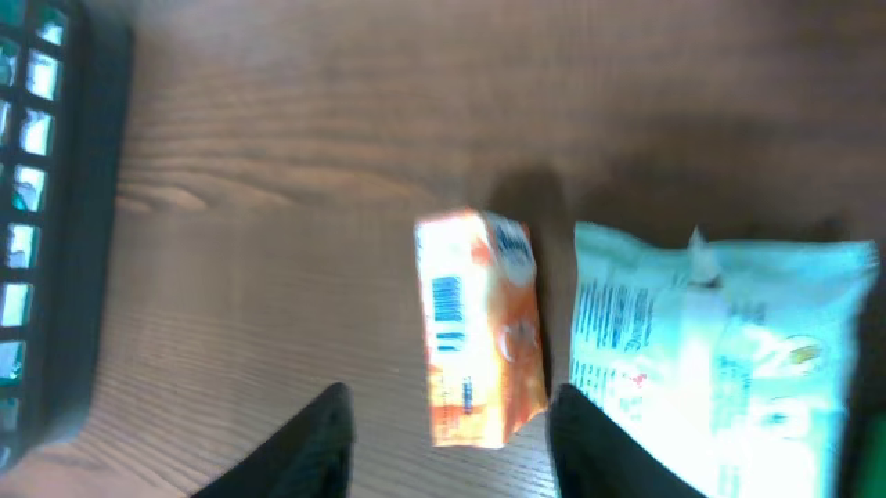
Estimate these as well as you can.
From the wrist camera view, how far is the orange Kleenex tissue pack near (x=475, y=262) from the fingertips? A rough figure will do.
2in.
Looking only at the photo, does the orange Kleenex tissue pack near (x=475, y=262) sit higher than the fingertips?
Yes.
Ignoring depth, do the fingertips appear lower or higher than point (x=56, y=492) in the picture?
Higher.
